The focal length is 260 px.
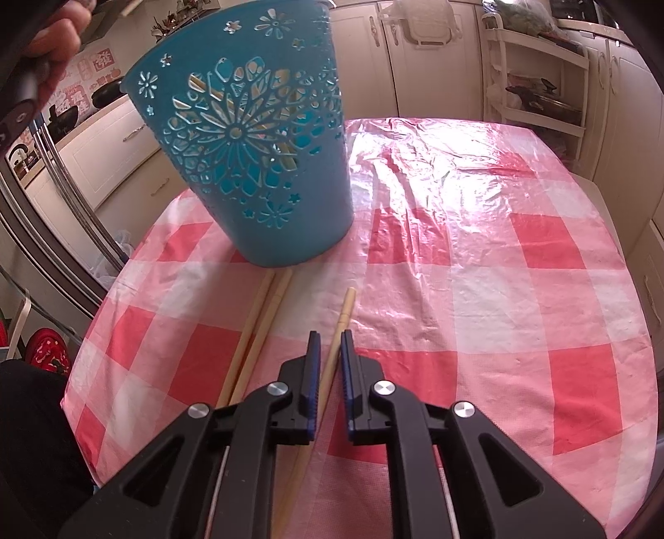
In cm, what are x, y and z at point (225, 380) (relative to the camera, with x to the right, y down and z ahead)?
(-6.1, 5.9, 12.8)

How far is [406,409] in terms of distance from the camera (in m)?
0.067

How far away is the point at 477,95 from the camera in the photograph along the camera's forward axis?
698 mm

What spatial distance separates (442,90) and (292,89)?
1.026 meters

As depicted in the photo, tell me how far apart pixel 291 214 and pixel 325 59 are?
3.57 inches

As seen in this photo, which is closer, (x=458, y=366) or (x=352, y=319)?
(x=458, y=366)

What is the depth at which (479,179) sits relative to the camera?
7.52 inches

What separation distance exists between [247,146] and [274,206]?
3.9 cm

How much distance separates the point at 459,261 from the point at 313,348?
103 millimetres

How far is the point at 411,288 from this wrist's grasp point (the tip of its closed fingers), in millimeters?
55

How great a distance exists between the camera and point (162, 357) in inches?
5.80

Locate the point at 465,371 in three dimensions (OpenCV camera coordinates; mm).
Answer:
(64, 45, 104)

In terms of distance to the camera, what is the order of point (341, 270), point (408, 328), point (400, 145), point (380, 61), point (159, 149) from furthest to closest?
point (159, 149)
point (380, 61)
point (400, 145)
point (341, 270)
point (408, 328)

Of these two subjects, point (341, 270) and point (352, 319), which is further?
point (341, 270)

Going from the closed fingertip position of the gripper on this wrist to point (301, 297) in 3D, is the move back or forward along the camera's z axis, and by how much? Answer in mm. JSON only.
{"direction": "forward", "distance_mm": 27}

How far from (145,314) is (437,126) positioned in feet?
1.298

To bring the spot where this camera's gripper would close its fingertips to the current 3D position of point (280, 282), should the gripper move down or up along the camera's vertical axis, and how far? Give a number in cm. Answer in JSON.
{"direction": "up", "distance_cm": 3.3}

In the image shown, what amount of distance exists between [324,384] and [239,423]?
0.202 feet

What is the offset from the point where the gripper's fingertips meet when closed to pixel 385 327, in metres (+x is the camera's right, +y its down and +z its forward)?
(0.027, -0.010, 0.002)

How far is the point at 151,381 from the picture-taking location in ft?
0.444

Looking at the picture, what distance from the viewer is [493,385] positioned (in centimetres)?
9.5

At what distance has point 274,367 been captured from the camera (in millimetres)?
129

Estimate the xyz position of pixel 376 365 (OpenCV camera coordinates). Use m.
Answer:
(0.018, 0.035, 0.098)

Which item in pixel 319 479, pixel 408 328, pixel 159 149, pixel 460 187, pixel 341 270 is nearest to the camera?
pixel 319 479

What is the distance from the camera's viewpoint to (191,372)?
136 millimetres

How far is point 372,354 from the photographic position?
12.3 centimetres

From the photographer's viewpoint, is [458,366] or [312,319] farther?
[312,319]
